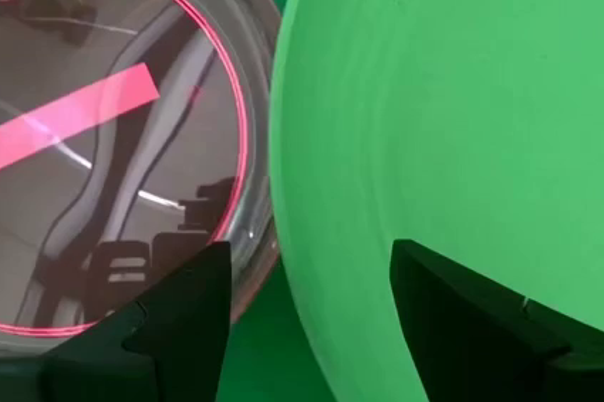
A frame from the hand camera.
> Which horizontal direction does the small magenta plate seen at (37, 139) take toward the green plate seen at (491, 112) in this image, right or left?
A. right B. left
A
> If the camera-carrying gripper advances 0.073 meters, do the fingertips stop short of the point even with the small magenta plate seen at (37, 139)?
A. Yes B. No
B
